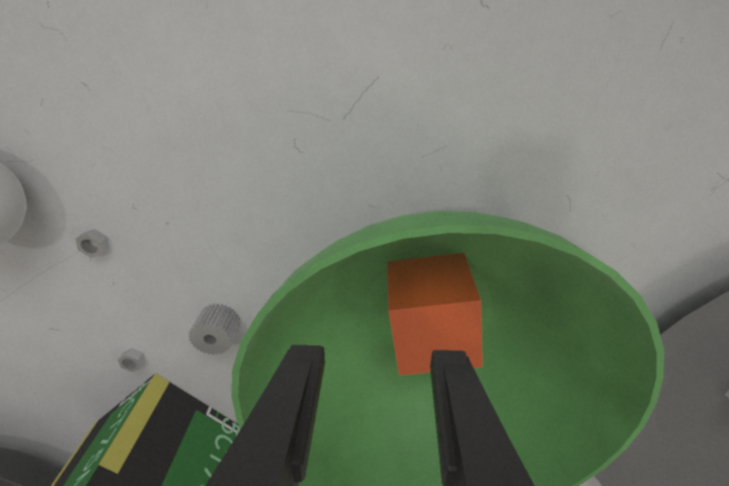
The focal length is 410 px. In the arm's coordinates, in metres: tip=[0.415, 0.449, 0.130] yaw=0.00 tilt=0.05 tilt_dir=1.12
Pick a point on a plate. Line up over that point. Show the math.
Plate: at (701, 380)
Spot straight below the gripper: (378, 232)
Gap right in the image ≈ 0.221 m
Gap up in the image ≈ -0.135 m
Image right, in the arm's axes = (cos(yaw), sin(yaw)) = (cos(0.00), sin(0.00)) = (1.000, 0.000)
Image up, in the arm's axes = (-sin(yaw), cos(yaw)) = (0.000, 1.000)
Move = gap right * image right + gap up * image up = 0.221 * (1.000, 0.000) + (-0.135) * (0.000, 1.000) = (0.221, -0.135) m
Target = tip + move = (0.415, 0.449) + (0.221, -0.135) = (0.636, 0.314) m
Length of the move = sqrt(0.221^2 + (-0.135)^2) = 0.259 m
Lined up to begin with (within 0.02 m)? 0.259 >= 0.02, so no
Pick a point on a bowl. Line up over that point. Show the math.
Bowl: at (537, 351)
Spot straight below the gripper: (378, 232)
Gap right in the image ≈ 0.096 m
Gap up in the image ≈ -0.097 m
Image right, in the arm's axes = (cos(yaw), sin(yaw)) = (cos(0.00), sin(0.00)) = (1.000, 0.000)
Image up, in the arm's axes = (-sin(yaw), cos(yaw)) = (0.000, 1.000)
Move = gap right * image right + gap up * image up = 0.096 * (1.000, 0.000) + (-0.097) * (0.000, 1.000) = (0.096, -0.097) m
Target = tip + move = (0.415, 0.449) + (0.096, -0.097) = (0.511, 0.352) m
Length of the move = sqrt(0.096^2 + (-0.097)^2) = 0.136 m
Lined up to begin with (within 0.02 m)? 0.136 >= 0.02, so no
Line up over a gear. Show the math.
Gear: at (215, 329)
Spot straight below the gripper: (378, 232)
Gap right in the image ≈ -0.091 m
Gap up in the image ≈ -0.086 m
Image right, in the arm's axes = (cos(yaw), sin(yaw)) = (cos(0.00), sin(0.00)) = (1.000, 0.000)
Image up, in the arm's axes = (-sin(yaw), cos(yaw)) = (0.000, 1.000)
Move = gap right * image right + gap up * image up = -0.091 * (1.000, 0.000) + (-0.086) * (0.000, 1.000) = (-0.091, -0.086) m
Target = tip + move = (0.415, 0.449) + (-0.091, -0.086) = (0.324, 0.363) m
Length of the move = sqrt((-0.091)^2 + (-0.086)^2) = 0.125 m
Lined up to begin with (within 0.02 m)? 0.125 >= 0.02, so no
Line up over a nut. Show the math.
Nut: at (88, 247)
Spot straight below the gripper: (378, 232)
Gap right in the image ≈ -0.158 m
Gap up in the image ≈ -0.043 m
Image right, in the arm's axes = (cos(yaw), sin(yaw)) = (cos(0.00), sin(0.00)) = (1.000, 0.000)
Image up, in the arm's axes = (-sin(yaw), cos(yaw)) = (0.000, 1.000)
Move = gap right * image right + gap up * image up = -0.158 * (1.000, 0.000) + (-0.043) * (0.000, 1.000) = (-0.158, -0.043) m
Target = tip + move = (0.415, 0.449) + (-0.158, -0.043) = (0.257, 0.406) m
Length of the move = sqrt((-0.158)^2 + (-0.043)^2) = 0.164 m
Lined up to begin with (within 0.02 m)? 0.164 >= 0.02, so no
